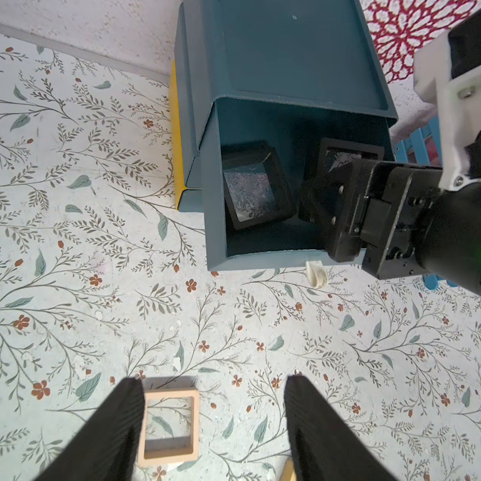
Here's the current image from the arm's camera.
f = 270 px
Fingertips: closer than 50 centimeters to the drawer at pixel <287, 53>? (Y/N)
Y
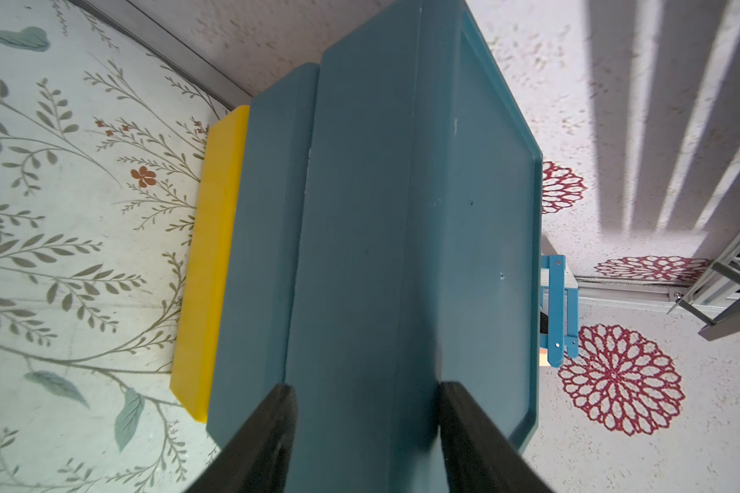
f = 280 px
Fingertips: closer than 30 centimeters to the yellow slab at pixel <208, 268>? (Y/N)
Y
